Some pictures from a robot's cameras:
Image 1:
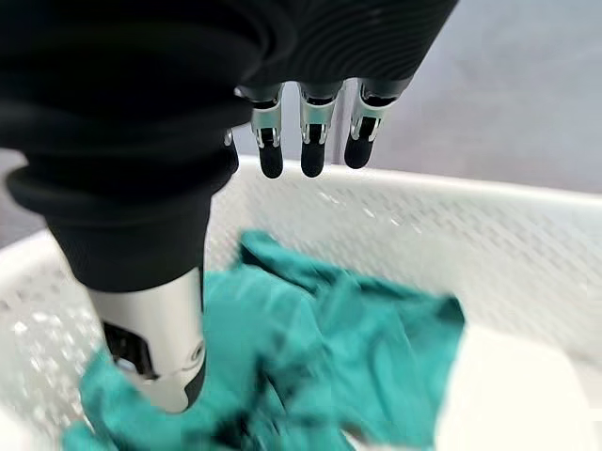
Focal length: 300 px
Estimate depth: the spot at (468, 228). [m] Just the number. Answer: 0.233
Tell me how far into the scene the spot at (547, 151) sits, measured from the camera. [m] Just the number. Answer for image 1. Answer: 0.341
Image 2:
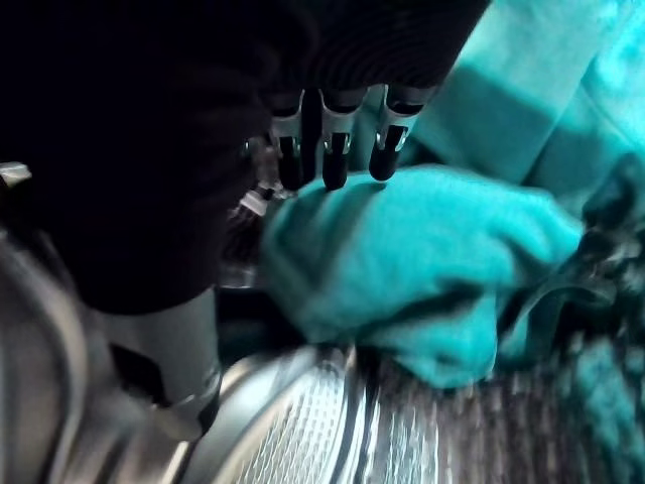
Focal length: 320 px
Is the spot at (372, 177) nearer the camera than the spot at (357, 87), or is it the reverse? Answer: spot at (357, 87)
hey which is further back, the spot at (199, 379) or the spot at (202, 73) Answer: spot at (199, 379)
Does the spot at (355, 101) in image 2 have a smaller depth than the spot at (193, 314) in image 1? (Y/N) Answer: N
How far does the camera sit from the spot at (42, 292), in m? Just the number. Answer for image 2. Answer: 0.117
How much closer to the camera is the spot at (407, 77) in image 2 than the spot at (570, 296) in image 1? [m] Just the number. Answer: 0.140
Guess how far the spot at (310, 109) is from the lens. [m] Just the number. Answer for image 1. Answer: 0.144
